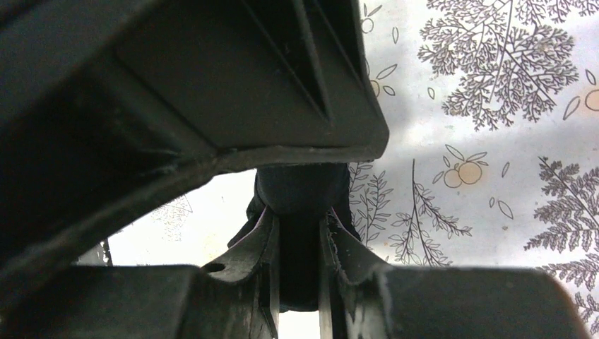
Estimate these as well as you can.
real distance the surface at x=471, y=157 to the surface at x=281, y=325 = 147 mm
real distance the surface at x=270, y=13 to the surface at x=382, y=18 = 104 mm
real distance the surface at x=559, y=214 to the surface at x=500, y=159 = 32 mm
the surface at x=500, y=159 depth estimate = 134 mm
